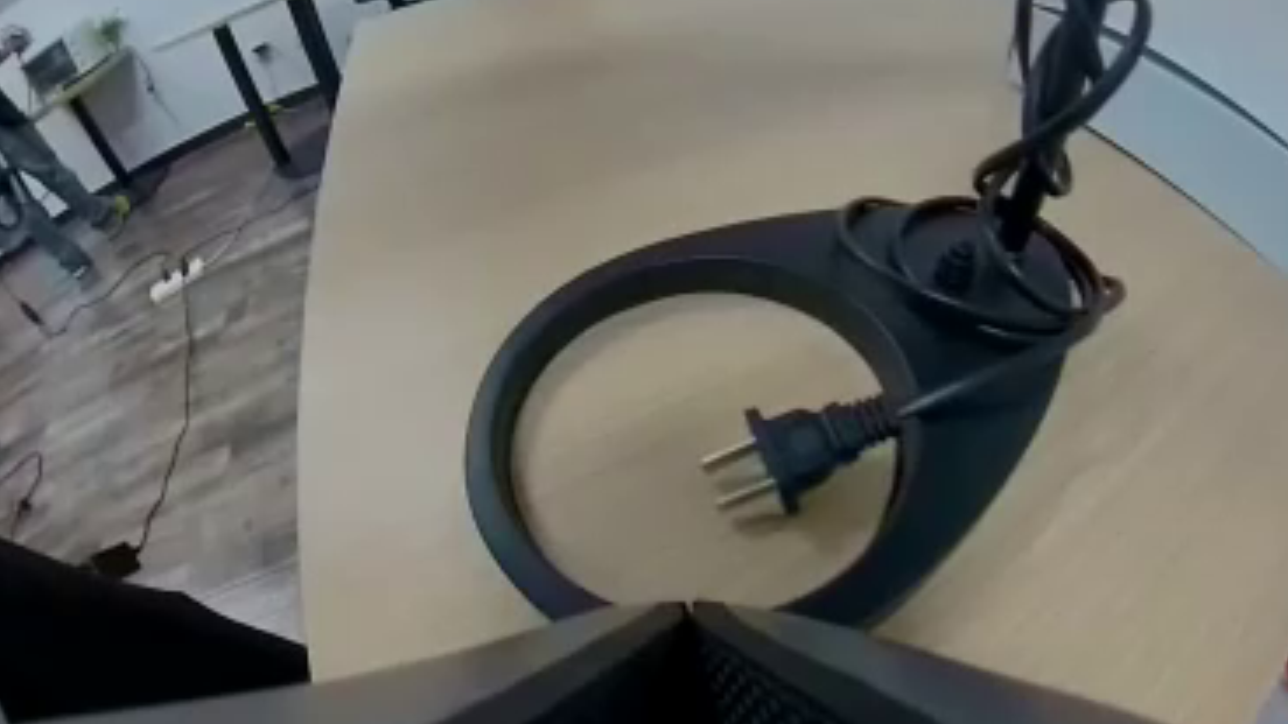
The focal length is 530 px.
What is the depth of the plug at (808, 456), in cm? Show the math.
Physical span ~ 4.5 cm
Opposite edges: (705, 468), (869, 450)
Span in pixels = sqrt((869 - 705)**2 + (468 - 450)**2) = 165 px
Depth = focal length * physical span / span in pixels = 530 * 4.5 / 165 = 14.5 cm
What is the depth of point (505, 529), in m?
0.128
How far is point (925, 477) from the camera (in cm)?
12.8
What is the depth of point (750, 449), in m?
0.144
